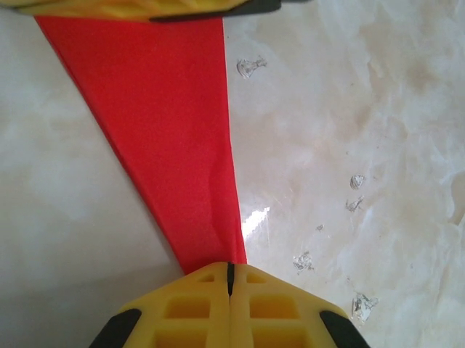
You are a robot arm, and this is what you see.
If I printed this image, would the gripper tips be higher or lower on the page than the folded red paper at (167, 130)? Lower.
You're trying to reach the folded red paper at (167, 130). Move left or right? Left.
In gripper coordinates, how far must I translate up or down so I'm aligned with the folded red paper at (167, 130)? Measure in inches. 1.8 in up.
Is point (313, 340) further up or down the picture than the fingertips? Down.
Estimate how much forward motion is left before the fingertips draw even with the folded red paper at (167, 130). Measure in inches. 0.7 in.
